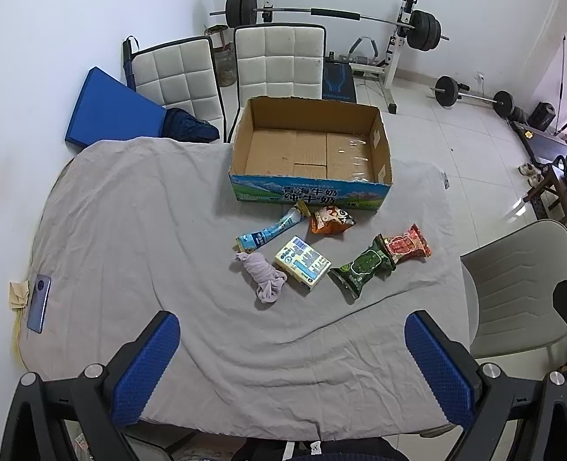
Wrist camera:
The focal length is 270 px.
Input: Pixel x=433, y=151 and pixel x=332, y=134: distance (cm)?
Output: About 135.8 cm, straight-line.
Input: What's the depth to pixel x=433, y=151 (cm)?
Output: Estimated at 162.5 cm.
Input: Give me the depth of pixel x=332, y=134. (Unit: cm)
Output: Close to 66.3 cm.
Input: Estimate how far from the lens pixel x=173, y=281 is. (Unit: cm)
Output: Looks like 49.3 cm.
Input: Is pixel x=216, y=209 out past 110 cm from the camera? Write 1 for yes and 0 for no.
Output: 0
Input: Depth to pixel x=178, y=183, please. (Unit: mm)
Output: Roughly 592 mm from the viewpoint.
